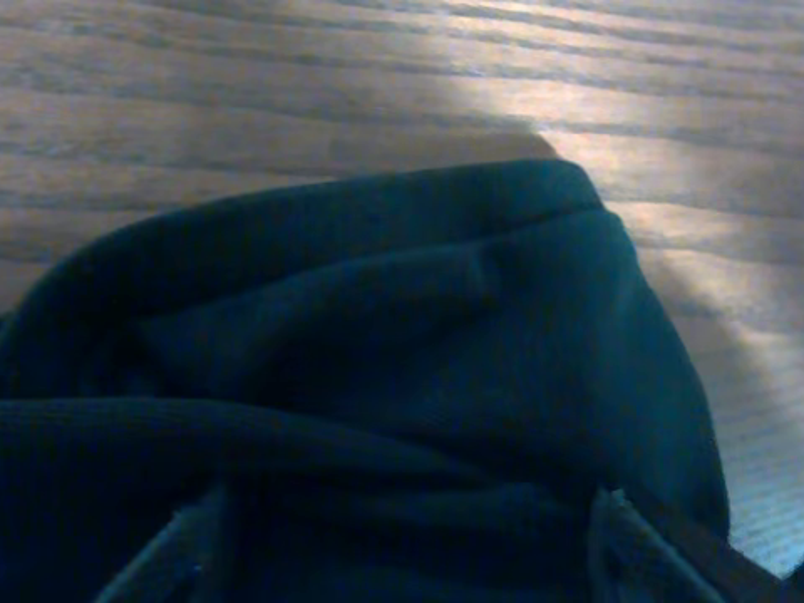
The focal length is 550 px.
The black fabric seen at column 374, row 349: offset from the fingertips, in the hand frame?
Left 0.004 metres / up 0.014 metres / forward 0.027 metres.
